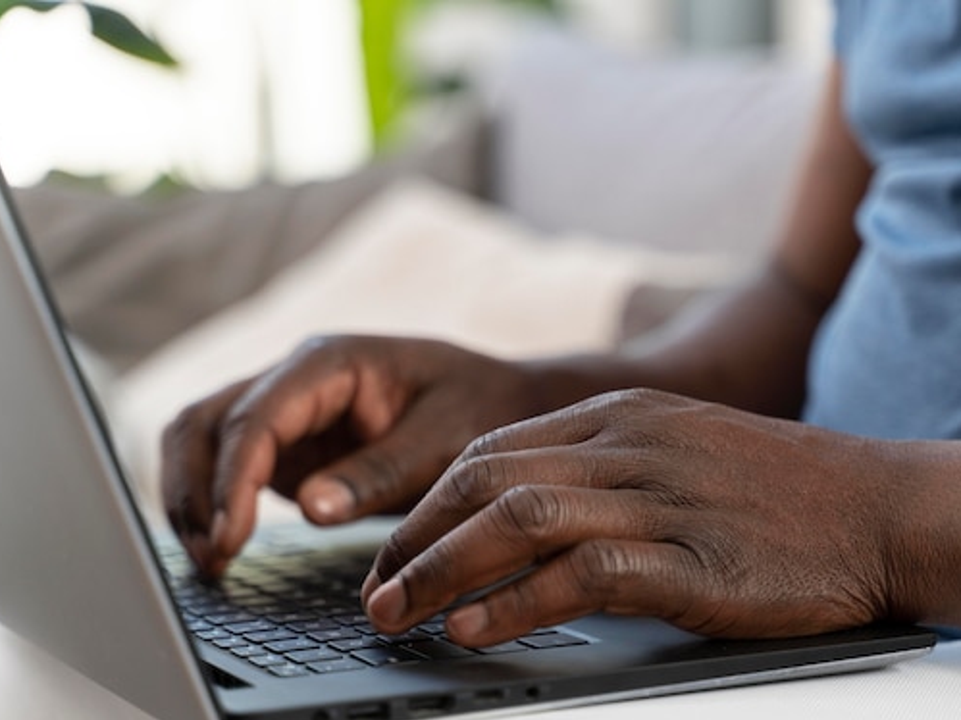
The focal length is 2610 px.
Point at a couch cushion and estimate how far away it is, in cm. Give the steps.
Location: (648, 145)
Opposite edges: (497, 129), (798, 156)
Size in pixels = sqrt((798 - 497)^2 + (156 - 129)^2) = 302 px
True size: about 23.7 cm
Depth = focal length * true size / size in pixels = 2610 * 23.7 / 302 = 204.8 cm
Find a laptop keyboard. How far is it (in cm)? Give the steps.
Location: (309, 617)
Opposite edges: (170, 586), (582, 643)
Size in pixels = sqrt((582 - 170)^2 + (643 - 586)^2) = 416 px
True size: about 15.1 cm
Depth = focal length * true size / size in pixels = 2610 * 15.1 / 416 = 94.7 cm
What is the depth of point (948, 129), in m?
1.119
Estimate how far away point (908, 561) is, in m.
0.874
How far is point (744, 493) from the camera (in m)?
0.855
